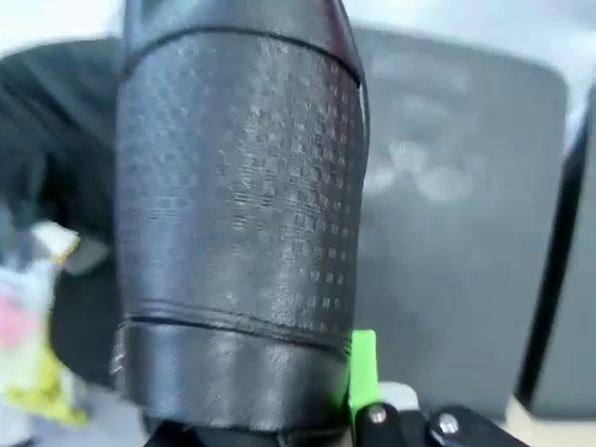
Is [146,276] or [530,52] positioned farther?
[530,52]

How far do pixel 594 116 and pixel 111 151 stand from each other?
653mm

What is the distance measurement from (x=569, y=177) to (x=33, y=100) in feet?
2.416

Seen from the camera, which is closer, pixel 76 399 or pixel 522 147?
pixel 522 147

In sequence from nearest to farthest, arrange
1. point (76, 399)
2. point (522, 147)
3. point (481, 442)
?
point (481, 442), point (522, 147), point (76, 399)

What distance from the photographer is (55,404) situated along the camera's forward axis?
3.781ft

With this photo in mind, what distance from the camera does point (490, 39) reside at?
1.264 meters

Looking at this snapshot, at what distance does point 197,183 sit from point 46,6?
202.3cm

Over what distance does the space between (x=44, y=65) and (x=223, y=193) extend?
69.4cm

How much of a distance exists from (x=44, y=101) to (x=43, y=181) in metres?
0.140

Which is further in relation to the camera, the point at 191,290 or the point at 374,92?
the point at 374,92

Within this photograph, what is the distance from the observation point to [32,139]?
0.660 meters

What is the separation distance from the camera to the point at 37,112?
637 millimetres

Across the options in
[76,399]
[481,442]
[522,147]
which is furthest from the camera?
[76,399]

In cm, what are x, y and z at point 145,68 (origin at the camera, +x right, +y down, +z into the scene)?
(-3.5, -3.6, 9.5)

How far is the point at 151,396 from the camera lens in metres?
0.086

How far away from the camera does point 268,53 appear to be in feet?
0.308

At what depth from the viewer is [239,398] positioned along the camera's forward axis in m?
0.086

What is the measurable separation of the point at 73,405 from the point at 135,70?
139.6 centimetres

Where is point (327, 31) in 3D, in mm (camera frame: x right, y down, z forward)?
(6, -46, 101)

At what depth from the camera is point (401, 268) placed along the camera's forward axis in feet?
0.911

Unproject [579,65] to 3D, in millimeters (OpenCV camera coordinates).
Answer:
(934, -545, 1233)

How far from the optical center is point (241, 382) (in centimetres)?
8.6
